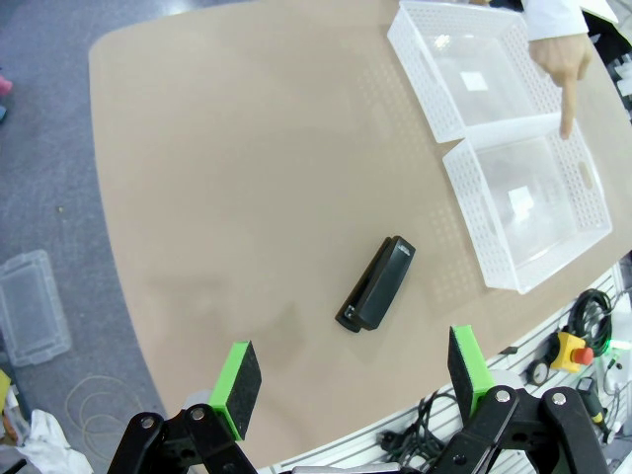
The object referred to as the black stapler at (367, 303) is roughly 12.0 centimeters long.
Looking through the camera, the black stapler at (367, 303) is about 36.9 centimeters away.
